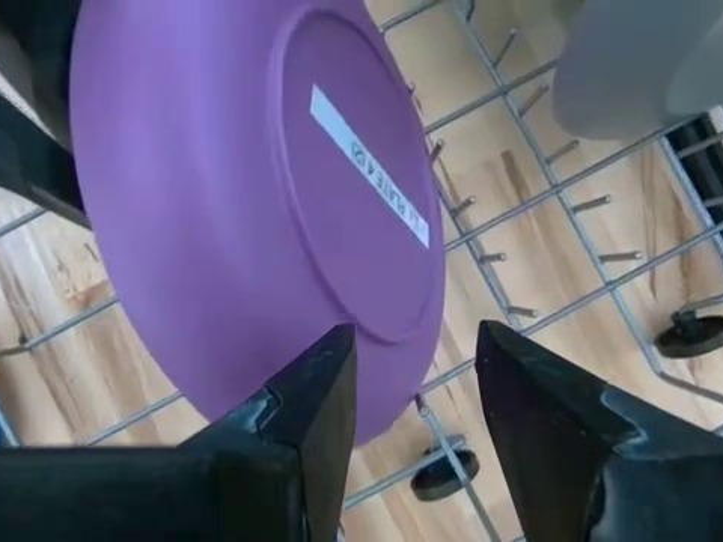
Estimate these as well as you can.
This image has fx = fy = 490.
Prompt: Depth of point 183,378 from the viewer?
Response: 113 millimetres.

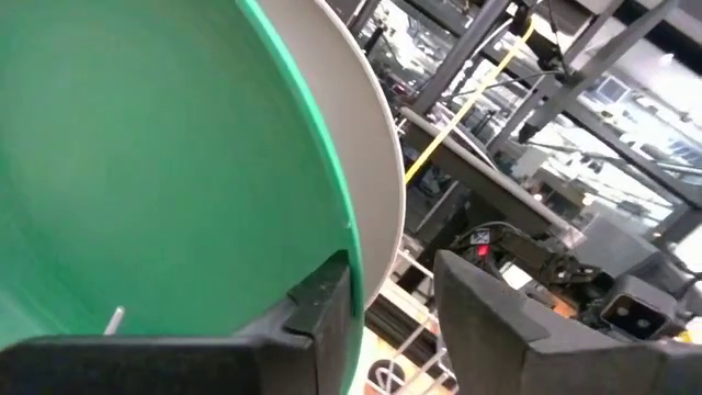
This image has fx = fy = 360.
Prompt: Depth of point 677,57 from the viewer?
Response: 2740 millimetres.

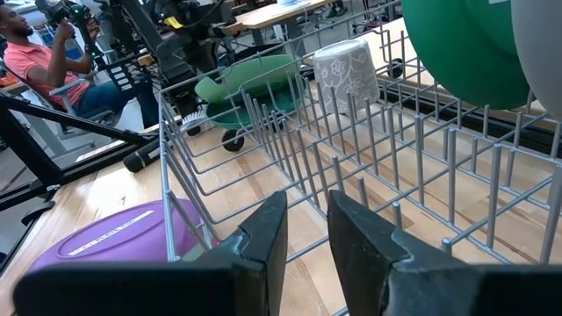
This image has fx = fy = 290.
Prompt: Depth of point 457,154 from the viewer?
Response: 369 millimetres.

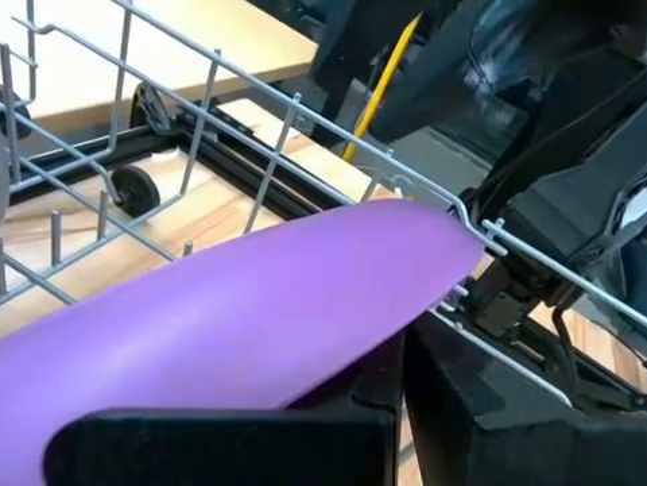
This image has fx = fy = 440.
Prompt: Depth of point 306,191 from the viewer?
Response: 465 millimetres.

